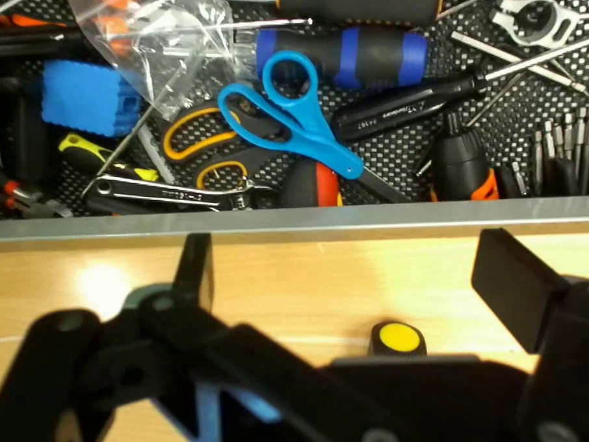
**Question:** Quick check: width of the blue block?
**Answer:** 53 mm

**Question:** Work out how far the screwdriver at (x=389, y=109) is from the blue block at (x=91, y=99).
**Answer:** 238 mm

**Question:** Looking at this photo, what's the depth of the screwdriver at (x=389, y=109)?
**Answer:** 383 mm

